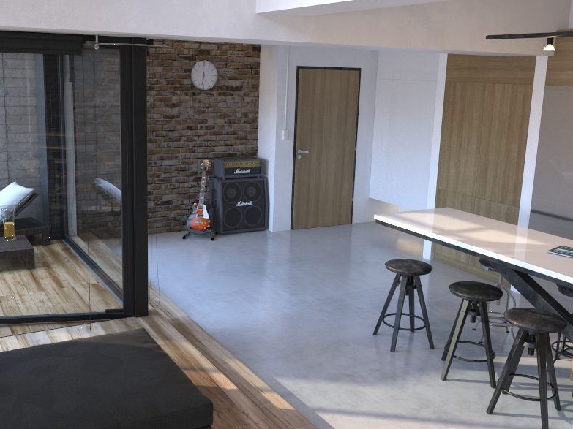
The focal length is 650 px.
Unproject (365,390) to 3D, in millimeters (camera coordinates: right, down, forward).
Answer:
(518, 1161, 4321)

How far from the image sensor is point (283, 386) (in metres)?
4.33

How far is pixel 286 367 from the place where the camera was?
15.1ft

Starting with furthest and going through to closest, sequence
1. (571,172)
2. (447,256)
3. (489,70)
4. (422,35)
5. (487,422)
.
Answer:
1. (447,256)
2. (489,70)
3. (571,172)
4. (422,35)
5. (487,422)

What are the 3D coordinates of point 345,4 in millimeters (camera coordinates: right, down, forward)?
(328, -1179, 3646)

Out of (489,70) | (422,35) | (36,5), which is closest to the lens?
(36,5)

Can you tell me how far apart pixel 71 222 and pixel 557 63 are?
4.37 metres

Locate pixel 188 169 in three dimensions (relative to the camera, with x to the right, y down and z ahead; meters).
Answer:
(-1.24, -0.57, 8.16)

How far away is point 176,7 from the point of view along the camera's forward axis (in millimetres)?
4013

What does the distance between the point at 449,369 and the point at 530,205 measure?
225 centimetres

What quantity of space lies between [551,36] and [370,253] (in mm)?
3767

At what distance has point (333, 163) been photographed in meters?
8.72

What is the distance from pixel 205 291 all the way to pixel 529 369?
112 inches

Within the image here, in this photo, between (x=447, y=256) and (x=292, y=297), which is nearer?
(x=292, y=297)

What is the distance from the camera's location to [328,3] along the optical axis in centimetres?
360

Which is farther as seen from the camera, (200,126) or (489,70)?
(200,126)

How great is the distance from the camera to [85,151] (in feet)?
14.3

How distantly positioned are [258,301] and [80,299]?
1.71 metres

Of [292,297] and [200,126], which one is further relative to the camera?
[200,126]

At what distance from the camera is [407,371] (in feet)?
15.2

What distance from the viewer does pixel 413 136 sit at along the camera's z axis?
830 cm

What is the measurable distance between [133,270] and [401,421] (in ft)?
7.11

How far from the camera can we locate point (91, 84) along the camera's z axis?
14.6ft
